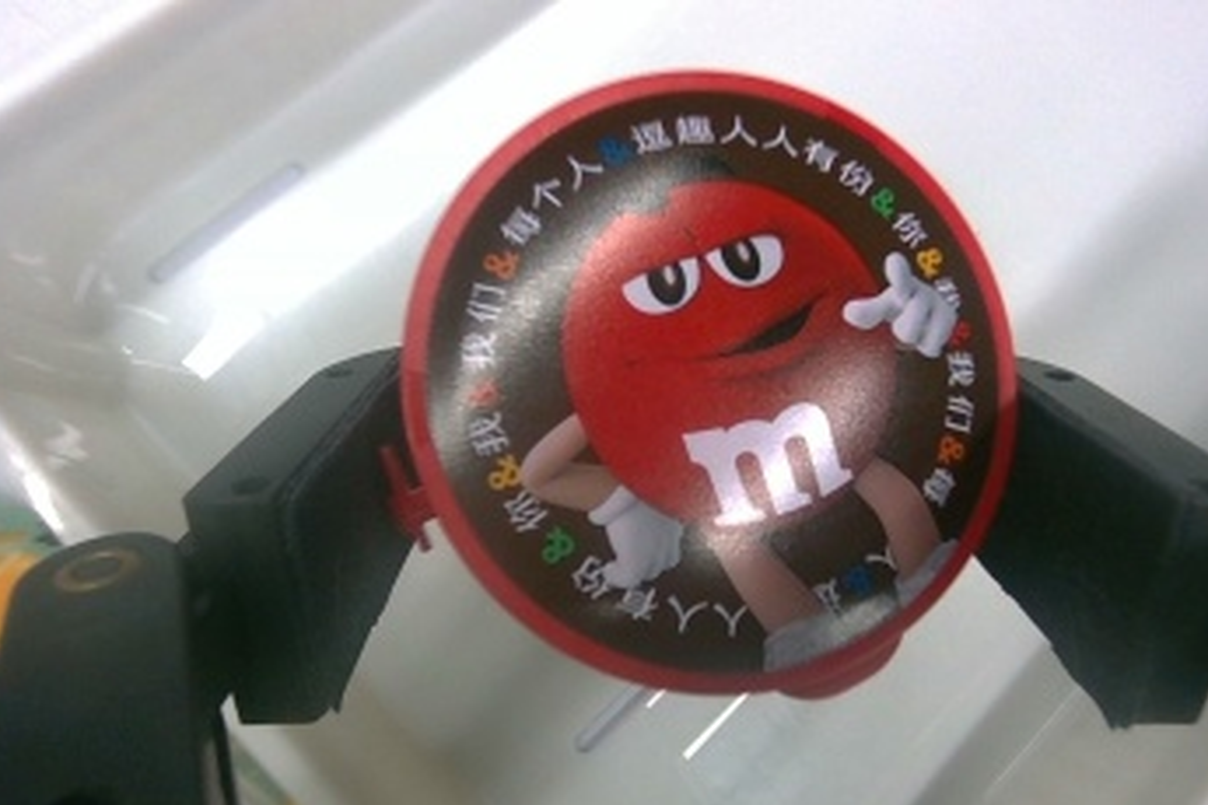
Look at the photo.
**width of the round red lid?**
Approximately 5.9 cm

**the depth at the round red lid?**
Approximately 6.9 cm

